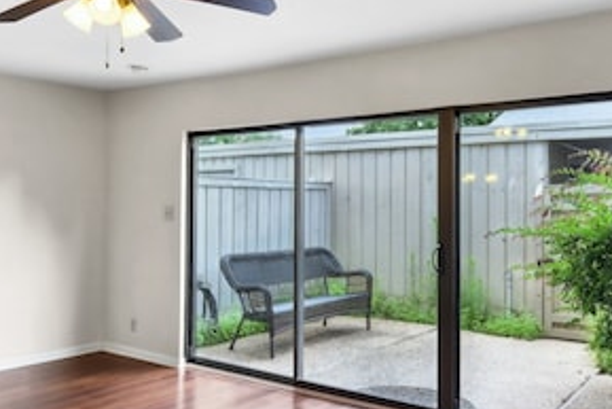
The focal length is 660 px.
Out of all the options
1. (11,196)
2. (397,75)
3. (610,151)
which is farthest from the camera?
(11,196)

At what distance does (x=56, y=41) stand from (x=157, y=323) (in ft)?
8.20

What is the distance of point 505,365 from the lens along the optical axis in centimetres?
405

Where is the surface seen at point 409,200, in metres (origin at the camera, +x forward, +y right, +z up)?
(4.36, 0.69, 0.03)

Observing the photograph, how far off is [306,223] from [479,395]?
1720mm

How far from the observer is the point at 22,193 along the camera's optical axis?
5.45m

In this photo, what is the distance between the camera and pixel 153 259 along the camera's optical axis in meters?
5.68

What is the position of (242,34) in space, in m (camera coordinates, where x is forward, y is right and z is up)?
(4.03, -0.38, 1.03)

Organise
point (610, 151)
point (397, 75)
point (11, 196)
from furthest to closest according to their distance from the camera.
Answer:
point (11, 196)
point (397, 75)
point (610, 151)

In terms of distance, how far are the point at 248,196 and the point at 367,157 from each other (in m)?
1.16

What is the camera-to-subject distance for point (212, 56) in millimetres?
4590

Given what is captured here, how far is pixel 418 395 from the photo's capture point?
4.29 meters

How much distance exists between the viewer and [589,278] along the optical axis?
3.71 metres

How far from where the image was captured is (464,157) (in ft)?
13.4

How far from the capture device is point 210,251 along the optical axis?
216 inches

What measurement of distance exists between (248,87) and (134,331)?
240cm

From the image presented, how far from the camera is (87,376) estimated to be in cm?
511

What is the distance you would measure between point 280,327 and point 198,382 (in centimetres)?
74

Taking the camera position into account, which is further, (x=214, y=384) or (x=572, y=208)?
(x=214, y=384)

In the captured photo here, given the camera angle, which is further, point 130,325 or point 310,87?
point 130,325

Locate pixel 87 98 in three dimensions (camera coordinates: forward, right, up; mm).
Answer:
(5899, -1935, 941)

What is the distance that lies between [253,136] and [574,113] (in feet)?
8.07

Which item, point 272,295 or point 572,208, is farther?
point 272,295
